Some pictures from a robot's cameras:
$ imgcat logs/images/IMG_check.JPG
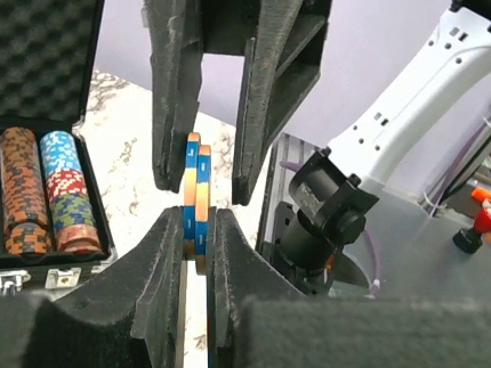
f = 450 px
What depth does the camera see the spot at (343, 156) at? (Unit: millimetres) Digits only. 477
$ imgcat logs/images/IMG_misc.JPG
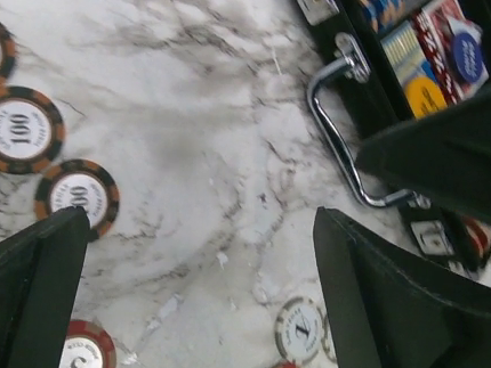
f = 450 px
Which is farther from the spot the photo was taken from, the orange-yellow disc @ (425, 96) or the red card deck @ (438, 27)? red card deck
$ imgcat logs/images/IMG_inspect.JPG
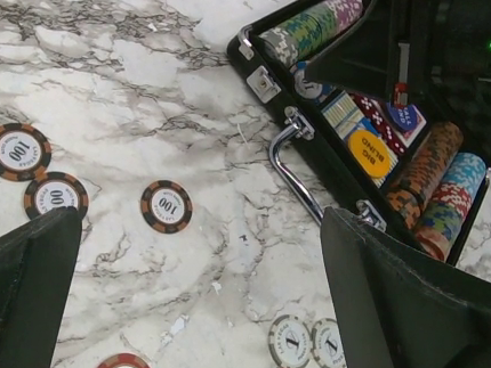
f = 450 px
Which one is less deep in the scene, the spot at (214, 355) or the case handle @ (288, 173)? spot at (214, 355)
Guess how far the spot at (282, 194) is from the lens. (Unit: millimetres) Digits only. 395
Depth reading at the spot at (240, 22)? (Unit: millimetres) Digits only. 444
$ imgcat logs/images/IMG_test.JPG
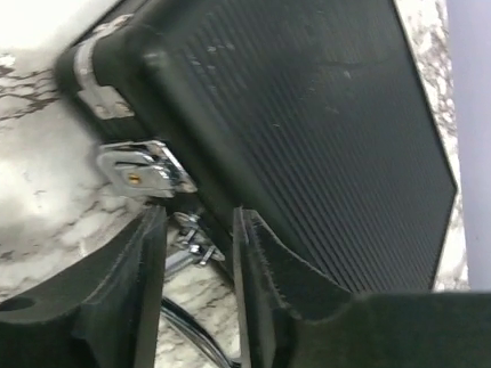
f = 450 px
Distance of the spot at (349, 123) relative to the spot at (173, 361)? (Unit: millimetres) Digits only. 157
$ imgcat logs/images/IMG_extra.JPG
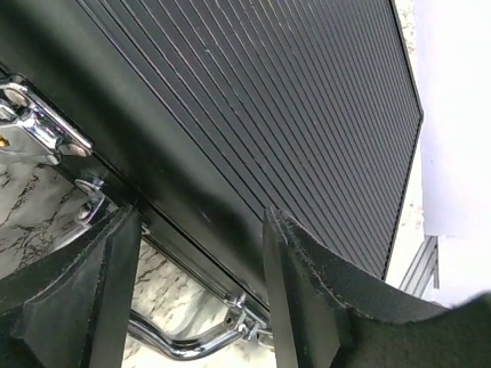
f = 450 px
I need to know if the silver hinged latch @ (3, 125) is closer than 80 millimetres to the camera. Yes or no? no
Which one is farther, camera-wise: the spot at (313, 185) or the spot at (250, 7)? spot at (313, 185)
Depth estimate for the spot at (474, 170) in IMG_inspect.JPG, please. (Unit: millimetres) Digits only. 503
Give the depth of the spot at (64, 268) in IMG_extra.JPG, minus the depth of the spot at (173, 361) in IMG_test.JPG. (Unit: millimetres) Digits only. -145
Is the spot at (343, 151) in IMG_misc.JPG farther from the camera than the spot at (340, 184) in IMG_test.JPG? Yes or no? yes
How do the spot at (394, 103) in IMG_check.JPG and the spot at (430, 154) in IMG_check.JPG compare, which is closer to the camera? spot at (394, 103) in IMG_check.JPG
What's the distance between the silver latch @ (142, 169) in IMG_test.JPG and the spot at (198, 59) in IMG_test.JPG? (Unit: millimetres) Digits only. 48
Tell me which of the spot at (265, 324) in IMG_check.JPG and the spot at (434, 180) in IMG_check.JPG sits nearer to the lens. spot at (265, 324) in IMG_check.JPG
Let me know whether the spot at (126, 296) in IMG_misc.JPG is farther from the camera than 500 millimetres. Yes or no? no
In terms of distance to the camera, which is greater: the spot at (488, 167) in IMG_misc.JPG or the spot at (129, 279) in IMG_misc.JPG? spot at (129, 279) in IMG_misc.JPG
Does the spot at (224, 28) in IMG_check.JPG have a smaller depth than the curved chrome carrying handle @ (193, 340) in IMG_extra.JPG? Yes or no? yes
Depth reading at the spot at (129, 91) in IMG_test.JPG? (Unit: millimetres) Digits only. 150
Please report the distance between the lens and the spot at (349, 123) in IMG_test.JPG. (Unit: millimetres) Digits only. 244
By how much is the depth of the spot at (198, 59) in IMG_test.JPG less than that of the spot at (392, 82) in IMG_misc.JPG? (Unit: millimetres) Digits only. 151
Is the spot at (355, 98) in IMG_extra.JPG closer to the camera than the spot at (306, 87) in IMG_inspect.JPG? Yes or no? yes
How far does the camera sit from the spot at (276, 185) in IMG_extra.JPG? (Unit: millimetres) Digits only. 171
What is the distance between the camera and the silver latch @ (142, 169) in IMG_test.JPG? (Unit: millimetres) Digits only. 173
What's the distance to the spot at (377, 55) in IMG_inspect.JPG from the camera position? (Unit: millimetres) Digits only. 329
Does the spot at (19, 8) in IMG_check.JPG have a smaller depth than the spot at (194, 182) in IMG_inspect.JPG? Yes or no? no
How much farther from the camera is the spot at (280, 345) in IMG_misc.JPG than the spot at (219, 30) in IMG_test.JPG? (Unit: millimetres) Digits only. 108
